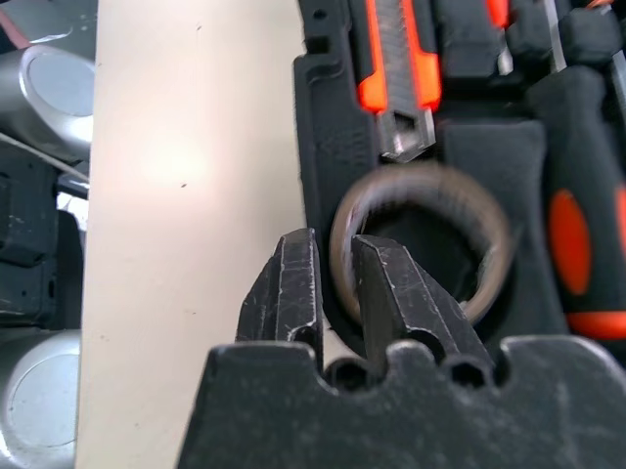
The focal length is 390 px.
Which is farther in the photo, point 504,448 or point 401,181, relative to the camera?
point 401,181

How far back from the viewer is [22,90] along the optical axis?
12.49 inches

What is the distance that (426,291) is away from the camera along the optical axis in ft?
0.238

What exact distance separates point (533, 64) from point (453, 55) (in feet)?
0.099

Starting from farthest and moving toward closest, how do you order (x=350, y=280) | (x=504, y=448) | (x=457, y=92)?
(x=457, y=92)
(x=350, y=280)
(x=504, y=448)

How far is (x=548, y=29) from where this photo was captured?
14.2cm

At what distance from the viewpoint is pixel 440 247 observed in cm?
11.9

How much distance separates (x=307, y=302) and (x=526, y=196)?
3.54 inches

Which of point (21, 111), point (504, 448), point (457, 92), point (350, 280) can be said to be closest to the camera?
point (504, 448)

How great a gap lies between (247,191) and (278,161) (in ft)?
0.056

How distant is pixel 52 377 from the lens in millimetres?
256

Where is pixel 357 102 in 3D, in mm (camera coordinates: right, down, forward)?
(16, -43, 131)

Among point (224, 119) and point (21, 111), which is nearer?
point (224, 119)

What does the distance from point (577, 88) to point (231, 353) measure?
143mm

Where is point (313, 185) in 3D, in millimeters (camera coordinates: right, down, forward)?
(1, -14, 120)

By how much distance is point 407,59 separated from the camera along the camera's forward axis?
13.6 centimetres

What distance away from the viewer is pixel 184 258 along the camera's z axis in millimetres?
143

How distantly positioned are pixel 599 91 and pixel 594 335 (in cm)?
8.2

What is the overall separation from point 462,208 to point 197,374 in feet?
0.334

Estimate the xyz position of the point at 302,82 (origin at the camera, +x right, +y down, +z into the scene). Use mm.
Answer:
(-2, -49, 128)

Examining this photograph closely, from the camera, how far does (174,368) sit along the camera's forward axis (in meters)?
0.133

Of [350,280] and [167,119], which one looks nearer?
[350,280]

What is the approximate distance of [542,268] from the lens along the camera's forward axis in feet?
0.372
